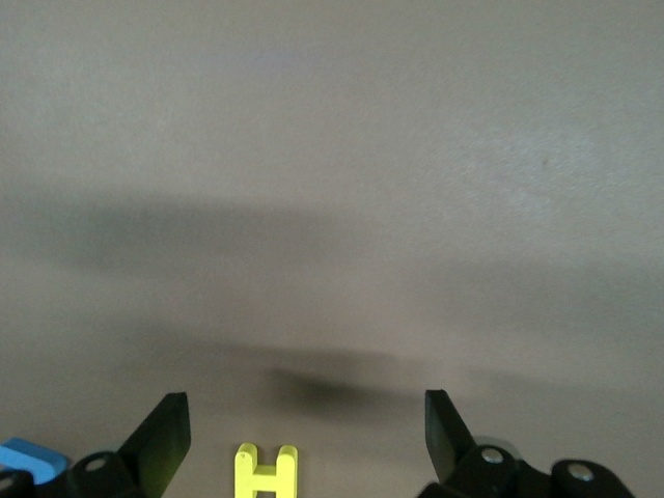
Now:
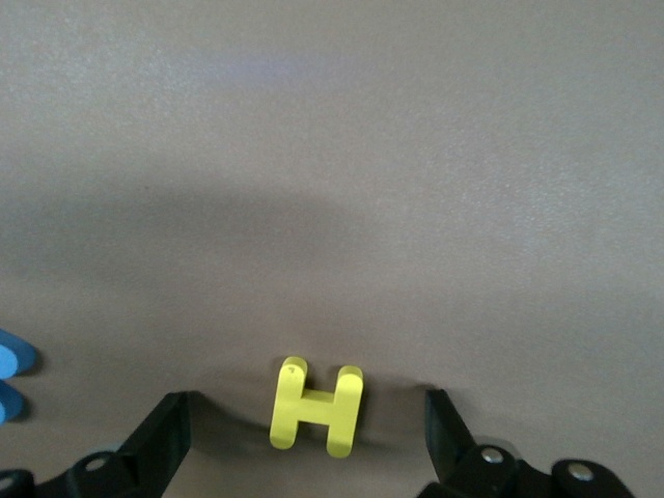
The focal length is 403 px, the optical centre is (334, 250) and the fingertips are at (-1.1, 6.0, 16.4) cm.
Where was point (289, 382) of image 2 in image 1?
[243, 464]
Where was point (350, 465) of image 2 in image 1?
out of view
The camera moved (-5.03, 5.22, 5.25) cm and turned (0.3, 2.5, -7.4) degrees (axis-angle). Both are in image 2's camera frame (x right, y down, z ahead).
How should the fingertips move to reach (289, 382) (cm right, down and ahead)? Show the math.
Match in image 1: (243, 464)
Lens distortion: small
Without the rotation = (243, 464) rotated by (-0.3, -2.5, 7.4) degrees = (197, 455)
Parallax in x = 197 - 289 = -92 px
Pixels from centre = 197 - 334 = -137 px
Depth = (focal length * move right - pixels from centre * move ahead) / parallax = (403 * (-5.03) - (-137) * 5.25) / (-92) = (-2027.09 - (-719.25)) / (-92) = -1307.84 / (-92) = 14.2 cm
Right of the camera = (x - centre x) * depth / focal length = (289 - 334) * 14.2 / 403 = -1.6 cm
Down from the camera = (y - centre y) * depth / focal length = (382 - 250) * 14.2 / 403 = 4.7 cm
From the fingertips = (right, down, depth) - fingertips = (-1.6, 4.7, 14.2) - (-1.1, 6.0, 16.4) = (-0.5, -1.3, -2.2) cm
If I closed now, would that point be between the fingertips? maybe
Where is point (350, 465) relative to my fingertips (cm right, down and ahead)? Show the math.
Match in image 1: out of view, so can't triangulate
Depth by eye: about 14.9 cm
Right of the camera = (x - centre x) * depth / focal length = (350 - 334) * 14.9 / 403 = 0.6 cm
Down from the camera = (y - centre y) * depth / focal length = (465 - 250) * 14.9 / 403 = 7.9 cm
From the fingertips = (right, down, depth) - fingertips = (0.6, 7.9, 14.9) - (-1.1, 6.0, 16.4) = (1.7, 1.9, -1.5) cm
If I closed now, would that point be between the fingertips? no
